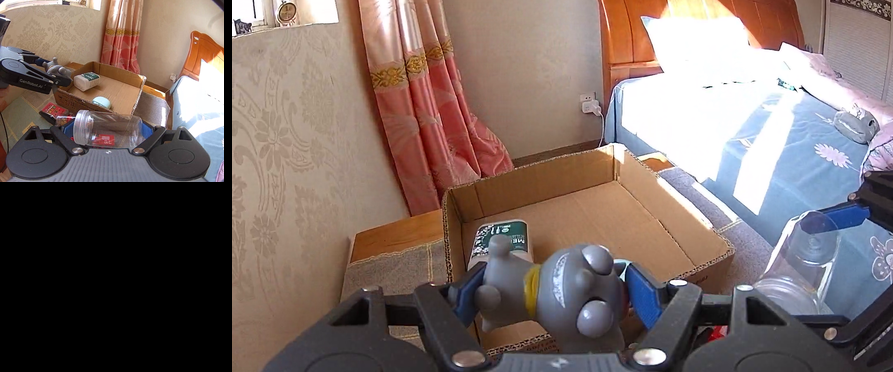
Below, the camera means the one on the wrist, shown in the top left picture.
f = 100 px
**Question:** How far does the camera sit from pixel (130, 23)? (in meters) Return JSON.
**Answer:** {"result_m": 0.786}

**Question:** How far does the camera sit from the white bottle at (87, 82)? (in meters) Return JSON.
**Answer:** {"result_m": 0.351}

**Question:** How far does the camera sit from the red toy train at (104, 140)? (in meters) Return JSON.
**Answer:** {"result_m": 0.116}

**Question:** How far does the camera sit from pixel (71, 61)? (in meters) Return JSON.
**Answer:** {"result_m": 0.609}

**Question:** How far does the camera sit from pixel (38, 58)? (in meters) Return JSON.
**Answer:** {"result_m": 0.189}

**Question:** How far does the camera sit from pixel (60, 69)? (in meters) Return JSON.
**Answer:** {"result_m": 0.178}

